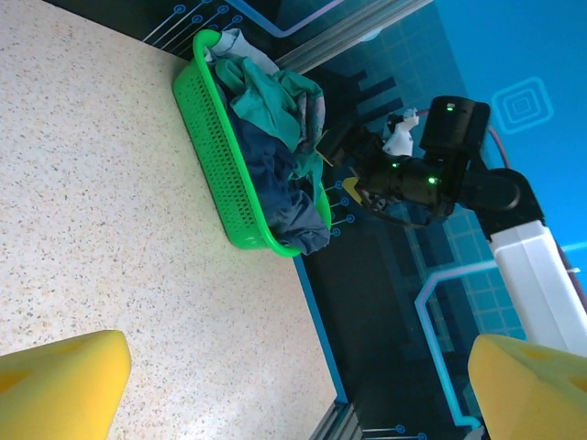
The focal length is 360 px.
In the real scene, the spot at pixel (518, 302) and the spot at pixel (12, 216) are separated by 50 cm, point to point.
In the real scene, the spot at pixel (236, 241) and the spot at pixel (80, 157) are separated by 25 cm, point to point.
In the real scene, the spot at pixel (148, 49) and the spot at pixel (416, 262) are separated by 59 cm, point to point.
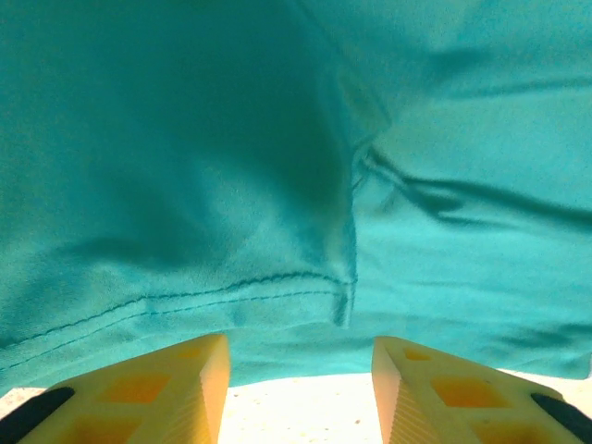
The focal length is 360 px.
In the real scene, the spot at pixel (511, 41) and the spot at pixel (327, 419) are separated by 19 cm, point to point.
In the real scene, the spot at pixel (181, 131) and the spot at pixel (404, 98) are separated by 7 cm, point to point.
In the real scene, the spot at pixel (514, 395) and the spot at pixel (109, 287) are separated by 11 cm, point to point.
